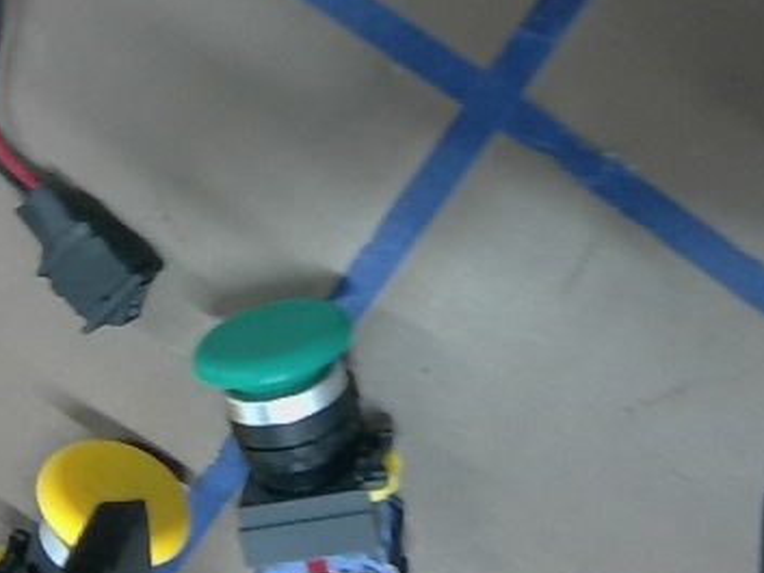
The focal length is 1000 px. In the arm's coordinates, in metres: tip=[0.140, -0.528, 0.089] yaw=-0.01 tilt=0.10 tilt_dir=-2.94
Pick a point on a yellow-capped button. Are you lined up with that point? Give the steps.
Yellow-capped button: at (87, 474)
Going straight down, the gripper lands at: (457, 338)
Error right in the picture ≈ -0.091 m
Error up in the picture ≈ -0.029 m
Picture right, in the arm's axes = (cos(yaw), sin(yaw)) = (cos(-0.01), sin(-0.01)) = (1.000, -0.010)
Picture up, in the arm's axes = (-sin(yaw), cos(yaw)) = (0.010, 1.000)
Move = error right × picture right + error up × picture up = -0.091 × (1.000, -0.010) + (-0.029) × (0.010, 1.000) = (-0.091, -0.028) m
New position = tip + move = (0.140, -0.528) + (-0.091, -0.028) = (0.049, -0.556) m
Distance to move = √((-0.091)² + (-0.028)²) = 0.095 m
Lined up (within 0.02 m)? 0.095 ≥ 0.02, so no
